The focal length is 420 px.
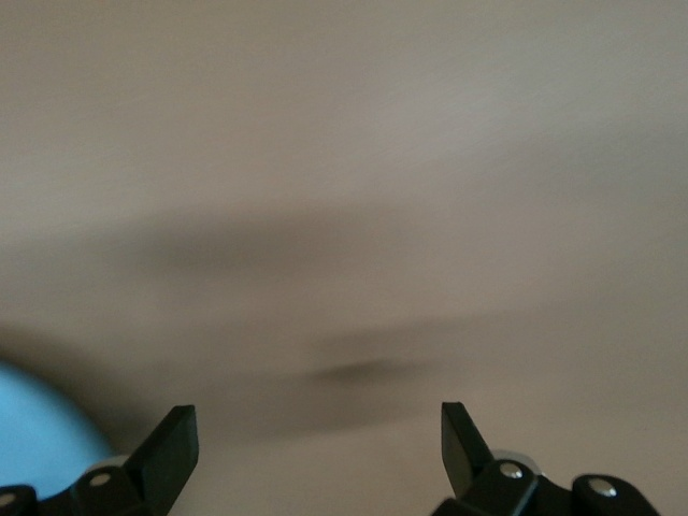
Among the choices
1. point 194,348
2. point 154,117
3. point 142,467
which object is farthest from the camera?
point 194,348

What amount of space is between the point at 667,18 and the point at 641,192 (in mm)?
75

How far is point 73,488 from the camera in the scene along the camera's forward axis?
0.328 feet

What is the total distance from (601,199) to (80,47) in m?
0.25

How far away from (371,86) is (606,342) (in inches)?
6.74

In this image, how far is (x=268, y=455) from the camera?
0.22 metres

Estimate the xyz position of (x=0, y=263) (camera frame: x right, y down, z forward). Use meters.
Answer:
(-0.166, 0.002, 0.198)

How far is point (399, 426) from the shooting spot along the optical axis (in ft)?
0.71

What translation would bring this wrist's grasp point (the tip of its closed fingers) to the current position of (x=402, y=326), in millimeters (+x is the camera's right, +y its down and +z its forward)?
(39, -27, 42)

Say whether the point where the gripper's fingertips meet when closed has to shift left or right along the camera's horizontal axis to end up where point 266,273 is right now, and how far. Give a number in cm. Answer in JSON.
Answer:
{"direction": "left", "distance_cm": 2.8}

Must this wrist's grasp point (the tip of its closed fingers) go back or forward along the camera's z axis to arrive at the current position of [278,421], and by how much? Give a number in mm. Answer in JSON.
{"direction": "forward", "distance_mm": 51}

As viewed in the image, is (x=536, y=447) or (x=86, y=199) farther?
(x=536, y=447)

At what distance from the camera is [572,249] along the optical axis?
0.20 m

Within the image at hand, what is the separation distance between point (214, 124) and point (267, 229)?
0.174ft

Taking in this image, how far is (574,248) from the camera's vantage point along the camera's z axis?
20.0 cm

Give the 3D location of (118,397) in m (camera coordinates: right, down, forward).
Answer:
(-0.117, 0.071, 0.212)

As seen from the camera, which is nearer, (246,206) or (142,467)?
(142,467)

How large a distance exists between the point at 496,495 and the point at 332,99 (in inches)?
6.35

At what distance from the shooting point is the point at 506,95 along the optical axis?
0.19 metres

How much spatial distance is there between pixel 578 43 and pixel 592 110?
0.03 meters

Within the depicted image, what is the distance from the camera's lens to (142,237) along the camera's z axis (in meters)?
0.20

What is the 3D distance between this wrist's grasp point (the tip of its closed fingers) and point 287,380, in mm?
51

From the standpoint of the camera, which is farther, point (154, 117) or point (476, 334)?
point (476, 334)

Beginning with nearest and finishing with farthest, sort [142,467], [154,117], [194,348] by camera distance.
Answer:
[142,467] → [154,117] → [194,348]

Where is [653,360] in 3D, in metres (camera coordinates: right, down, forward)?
(0.157, 0.052, 0.211)

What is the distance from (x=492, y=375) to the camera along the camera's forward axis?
8.32 inches

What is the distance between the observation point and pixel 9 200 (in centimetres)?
19.3
